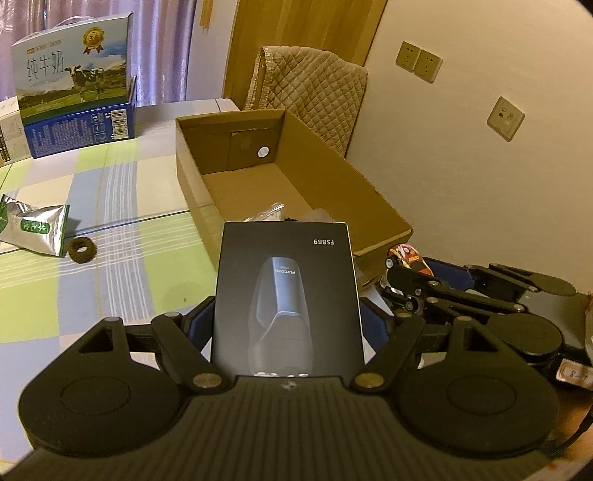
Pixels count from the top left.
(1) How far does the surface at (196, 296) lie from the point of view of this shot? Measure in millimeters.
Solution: 342 mm
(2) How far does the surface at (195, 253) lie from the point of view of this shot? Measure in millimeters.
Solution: 388 mm
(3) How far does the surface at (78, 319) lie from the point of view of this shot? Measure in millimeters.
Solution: 269 mm
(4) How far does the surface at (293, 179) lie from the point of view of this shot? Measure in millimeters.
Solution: 533 mm
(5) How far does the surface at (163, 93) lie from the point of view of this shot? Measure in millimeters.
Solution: 1311 mm
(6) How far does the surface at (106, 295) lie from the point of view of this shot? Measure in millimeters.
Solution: 305 mm
